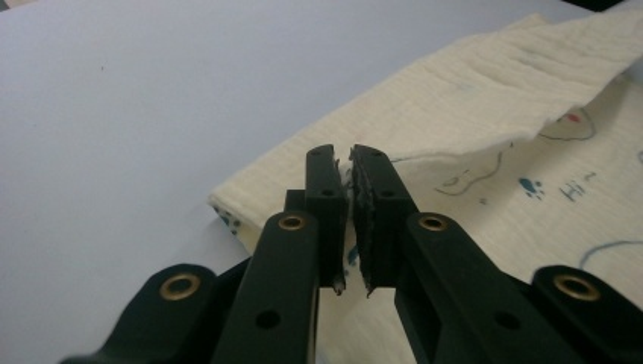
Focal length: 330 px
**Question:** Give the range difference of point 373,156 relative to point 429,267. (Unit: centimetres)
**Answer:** Roughly 4.1 centimetres farther from the camera.

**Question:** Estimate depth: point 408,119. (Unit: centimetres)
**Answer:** 18.8 centimetres from the camera.

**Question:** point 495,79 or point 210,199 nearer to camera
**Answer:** Point 210,199 is the nearer one.

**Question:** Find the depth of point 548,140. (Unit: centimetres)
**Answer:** Around 20.3 centimetres.

